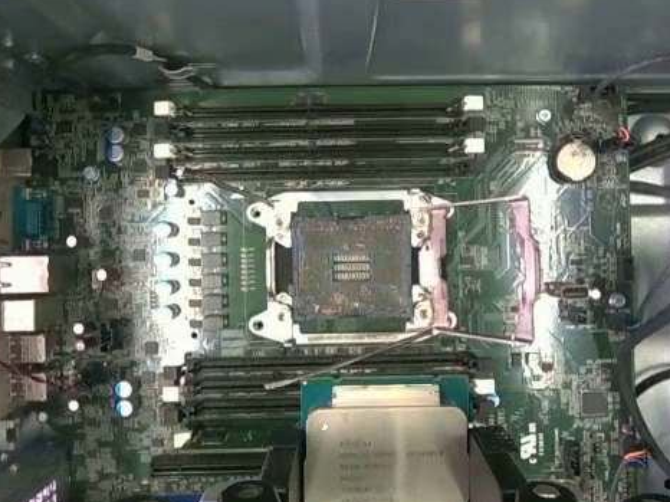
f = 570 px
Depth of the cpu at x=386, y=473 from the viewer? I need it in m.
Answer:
It's about 0.15 m away.
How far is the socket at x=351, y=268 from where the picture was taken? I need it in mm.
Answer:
Roughly 284 mm.
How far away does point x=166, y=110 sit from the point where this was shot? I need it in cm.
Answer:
Roughly 27 cm.
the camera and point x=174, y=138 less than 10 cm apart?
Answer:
no
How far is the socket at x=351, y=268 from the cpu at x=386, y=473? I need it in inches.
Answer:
Estimated: 6 in.
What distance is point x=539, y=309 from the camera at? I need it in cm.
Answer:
Around 29 cm.
